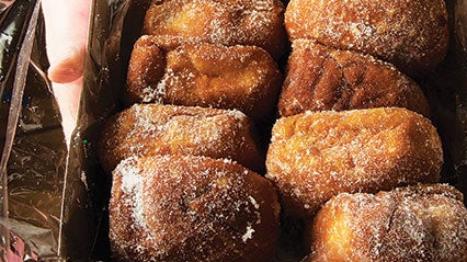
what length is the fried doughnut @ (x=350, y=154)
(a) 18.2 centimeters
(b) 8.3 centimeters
b
